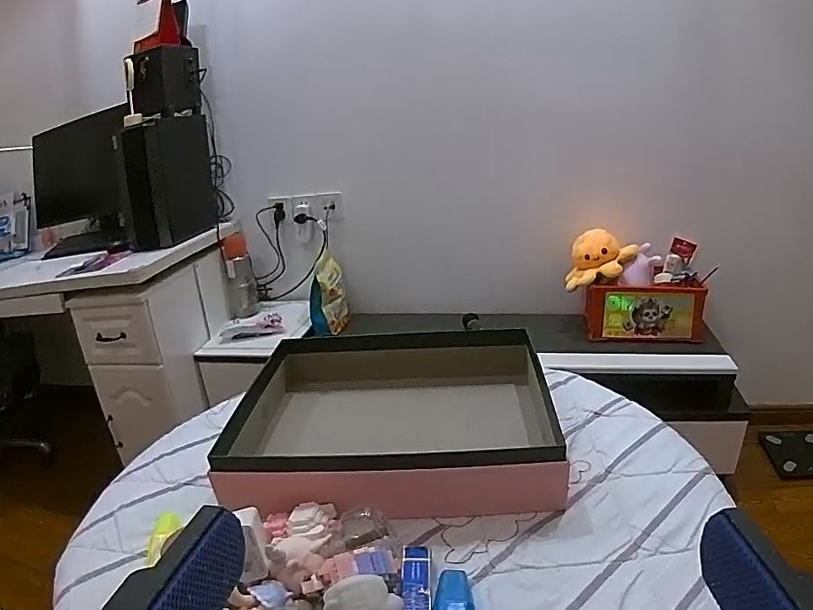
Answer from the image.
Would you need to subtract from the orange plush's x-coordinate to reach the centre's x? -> yes
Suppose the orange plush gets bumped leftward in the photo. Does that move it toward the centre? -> yes
